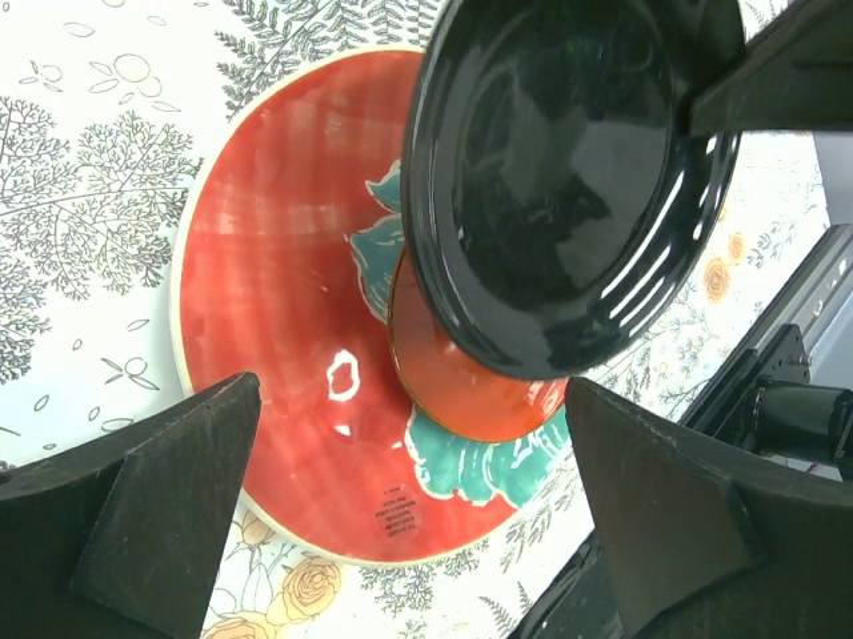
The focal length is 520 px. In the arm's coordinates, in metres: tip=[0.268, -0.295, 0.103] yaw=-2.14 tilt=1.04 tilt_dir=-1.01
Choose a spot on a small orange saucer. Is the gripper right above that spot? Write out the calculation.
Small orange saucer: pixel (487, 406)
Going straight down, the gripper lands at: (310, 373)
Gap right in the image ≈ 0.078 m
Gap up in the image ≈ -0.018 m
Image right, in the arm's axes = (cos(yaw), sin(yaw)) = (cos(-2.14), sin(-2.14)) = (-0.539, -0.842)
Image up, in the arm's axes = (-sin(yaw), cos(yaw)) = (0.842, -0.539)
Move = gap right × image right + gap up × image up = 0.078 × (-0.539, -0.842) + (-0.018) × (0.842, -0.539) = (-0.057, -0.056) m
Goal = tip + move = (0.268, -0.295) + (-0.057, -0.056) = (0.211, -0.351) m
Length of the move = √((-0.057)² + (-0.056)²) = 0.080 m
Lined up (within 0.02 m)? 0.080 ≥ 0.02, so no
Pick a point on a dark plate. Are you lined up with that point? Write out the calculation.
Dark plate: pixel (564, 199)
Going straight down, the gripper lands at: (310, 373)
Gap right in the image ≈ 0.064 m
Gap up in the image ≈ 0.063 m
Image right, in the arm's axes = (cos(yaw), sin(yaw)) = (cos(-2.14), sin(-2.14)) = (-0.539, -0.842)
Image up, in the arm's axes = (-sin(yaw), cos(yaw)) = (0.842, -0.539)
Move = gap right × image right + gap up × image up = 0.064 × (-0.539, -0.842) + 0.063 × (0.842, -0.539) = (0.019, -0.088) m
Goal = tip + move = (0.268, -0.295) + (0.019, -0.088) = (0.287, -0.383) m
Length of the move = √(0.019² + (-0.088)²) = 0.090 m
Lined up (within 0.02 m)? 0.090 ≥ 0.02, so no
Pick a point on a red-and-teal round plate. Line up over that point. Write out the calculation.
Red-and-teal round plate: pixel (291, 233)
Going straight down, the gripper lands at: (310, 373)
Gap right in the image ≈ -0.009 m
Gap up in the image ≈ 0.053 m
Image right, in the arm's axes = (cos(yaw), sin(yaw)) = (cos(-2.14), sin(-2.14)) = (-0.539, -0.842)
Image up, in the arm's axes = (-sin(yaw), cos(yaw)) = (0.842, -0.539)
Move = gap right × image right + gap up × image up = -0.009 × (-0.539, -0.842) + 0.053 × (0.842, -0.539) = (0.049, -0.021) m
Goal = tip + move = (0.268, -0.295) + (0.049, -0.021) = (0.317, -0.316) m
Length of the move = √(0.049² + (-0.021)²) = 0.053 m
Lined up before moving (within 0.02 m)? 0.053 ≥ 0.02, so no
